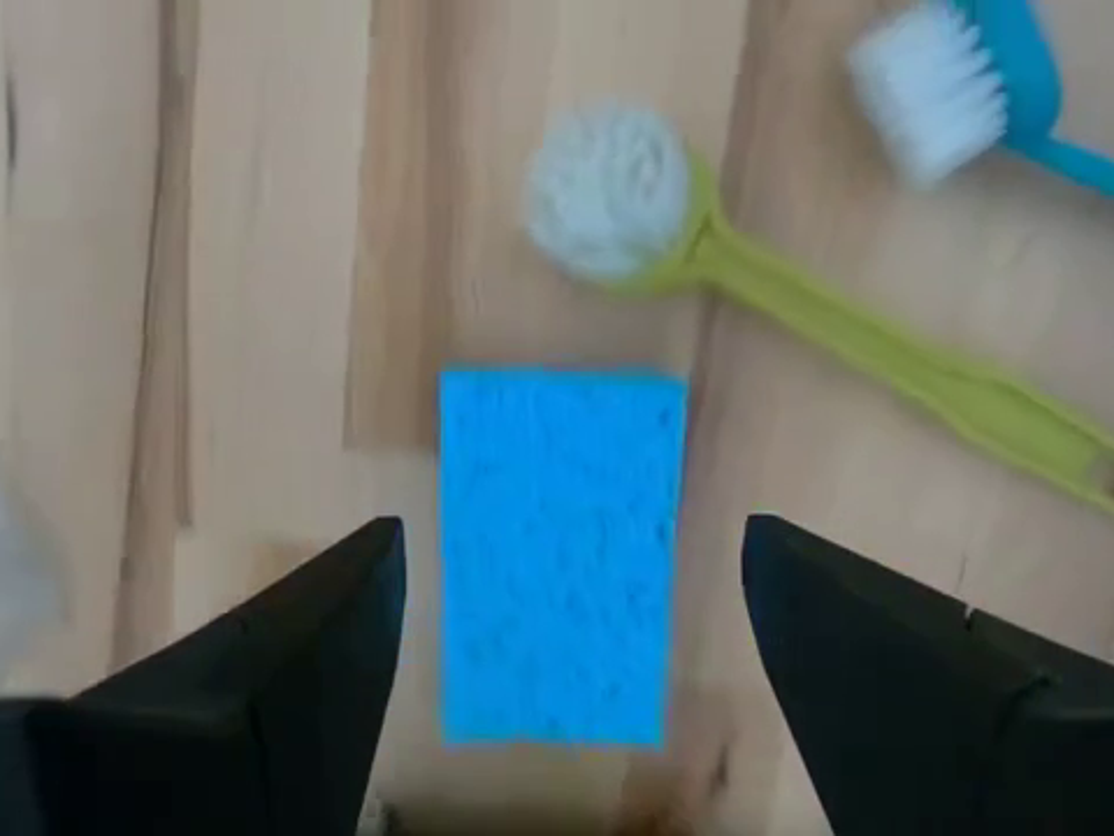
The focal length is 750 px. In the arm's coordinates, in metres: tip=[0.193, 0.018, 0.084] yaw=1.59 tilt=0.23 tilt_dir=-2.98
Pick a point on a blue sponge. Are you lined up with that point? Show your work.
Blue sponge: pixel (560, 440)
Spot straight below the gripper: (563, 460)
Error right in the picture ≈ -0.001 m
Error up in the picture ≈ 0.005 m
Picture right, in the arm's axes = (cos(yaw), sin(yaw)) = (cos(1.59), sin(1.59)) = (-0.019, 1.000)
Picture up, in the arm's axes = (-sin(yaw), cos(yaw)) = (-1.000, -0.019)
Move = error right × picture right + error up × picture up = -0.001 × (-0.019, 1.000) + 0.005 × (-1.000, -0.019) = (-0.005, -0.001) m
New position = tip + move = (0.193, 0.018) + (-0.005, -0.001) = (0.188, 0.017) m
Distance to move = √((-0.005)² + (-0.001)²) = 0.005 m
Lined up (within 0.02 m)? 0.005 < 0.02, so yes
